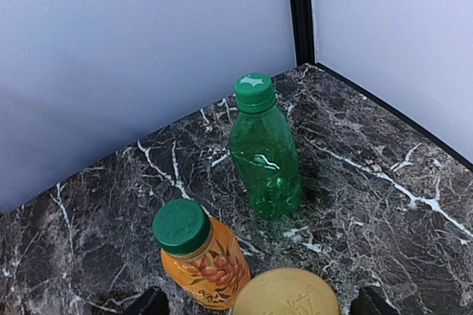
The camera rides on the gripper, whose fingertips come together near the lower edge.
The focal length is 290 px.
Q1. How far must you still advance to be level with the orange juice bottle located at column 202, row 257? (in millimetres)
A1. about 83 mm

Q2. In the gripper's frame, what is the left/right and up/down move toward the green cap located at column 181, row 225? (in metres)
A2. left: 0.053 m, down: 0.035 m

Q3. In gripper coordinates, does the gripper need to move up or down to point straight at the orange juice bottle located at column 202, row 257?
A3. down

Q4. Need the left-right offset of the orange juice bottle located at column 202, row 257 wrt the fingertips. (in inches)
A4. left: 1.6 in

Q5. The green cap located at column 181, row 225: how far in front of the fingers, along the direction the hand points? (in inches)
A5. about 3.4 in

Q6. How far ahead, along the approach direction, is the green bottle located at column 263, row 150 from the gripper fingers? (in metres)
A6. about 0.158 m

